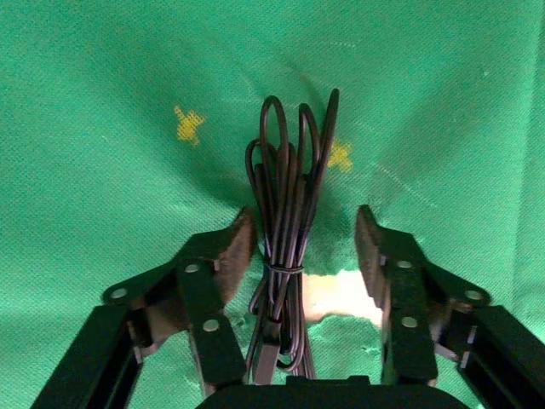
1. Is the spot at pixel (53,80) nearer the camera than the spot at pixel (328,377), or is it the reverse?
The spot at pixel (53,80)
2. So how far away from us is the spot at pixel (427,172) in this picture in cm?
Roughly 17.1 centimeters
3. Camera-to-spot at pixel (54,110) range in cm?
Roughly 14.8 centimeters
